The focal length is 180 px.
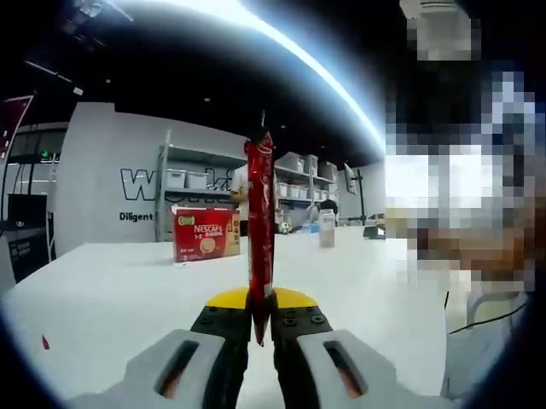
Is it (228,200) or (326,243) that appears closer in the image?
(326,243)

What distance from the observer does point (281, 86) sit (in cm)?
223.3

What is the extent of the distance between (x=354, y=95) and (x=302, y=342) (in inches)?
130.47

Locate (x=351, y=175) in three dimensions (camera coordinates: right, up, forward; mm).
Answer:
(1142, 405, 2170)

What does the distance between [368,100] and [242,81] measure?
7.145 feet

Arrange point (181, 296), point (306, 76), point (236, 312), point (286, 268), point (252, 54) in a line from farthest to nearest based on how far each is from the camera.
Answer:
point (306, 76), point (252, 54), point (286, 268), point (181, 296), point (236, 312)

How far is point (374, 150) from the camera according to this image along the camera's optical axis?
173.81 inches

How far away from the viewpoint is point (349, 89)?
86.92 inches

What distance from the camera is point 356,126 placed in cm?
332.2

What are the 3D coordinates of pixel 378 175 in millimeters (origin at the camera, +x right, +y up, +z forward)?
(3504, 976, 4746)

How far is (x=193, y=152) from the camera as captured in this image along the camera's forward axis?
7.518ft

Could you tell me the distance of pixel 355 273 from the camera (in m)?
0.364

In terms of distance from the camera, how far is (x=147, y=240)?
2.186 metres

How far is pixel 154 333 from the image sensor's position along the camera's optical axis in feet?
0.473

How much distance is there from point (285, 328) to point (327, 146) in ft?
15.666

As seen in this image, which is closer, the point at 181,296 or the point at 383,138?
the point at 181,296

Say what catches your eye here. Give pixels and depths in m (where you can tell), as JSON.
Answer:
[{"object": "broad white table", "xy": [111, 290]}, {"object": "red Nescafe box", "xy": [206, 233], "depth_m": 0.569}, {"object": "clear bottle", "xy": [327, 227]}]

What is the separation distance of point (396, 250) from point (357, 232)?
0.763 metres
